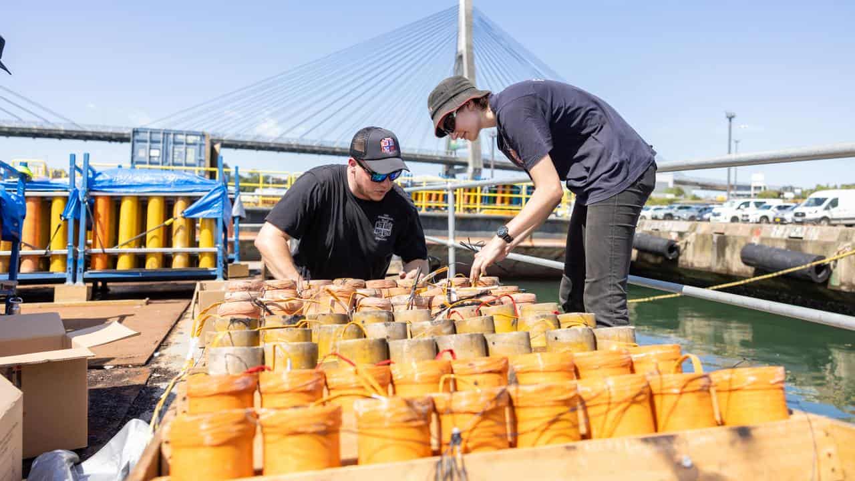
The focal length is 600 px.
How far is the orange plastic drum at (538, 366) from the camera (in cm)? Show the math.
Edges: (510, 370), (574, 365)
True size ≈ 16.6 cm
Size in pixels = √((574 − 510)² + (370 − 365)²) = 64 px
Depth = focal length × true size / size in pixels = 600 × 16.6 / 64 = 155.6 cm
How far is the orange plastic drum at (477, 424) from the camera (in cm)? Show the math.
Edges: (438, 419), (511, 419)
True size ≈ 16.3 cm
Size in pixels = 511 − 438 = 73 px
Depth = focal length × true size / size in pixels = 600 × 16.3 / 73 = 134.0 cm
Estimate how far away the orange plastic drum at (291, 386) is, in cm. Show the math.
Edges: (258, 391), (325, 386)
True size ≈ 15.7 cm
Size in pixels = √((325 − 258)² + (391 − 386)²) = 67 px
Depth = focal length × true size / size in pixels = 600 × 15.7 / 67 = 140.6 cm
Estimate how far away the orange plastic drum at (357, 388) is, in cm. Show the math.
Edges: (325, 384), (390, 384)
True size ≈ 16.0 cm
Size in pixels = 390 − 325 = 65 px
Depth = focal length × true size / size in pixels = 600 × 16.0 / 65 = 147.7 cm
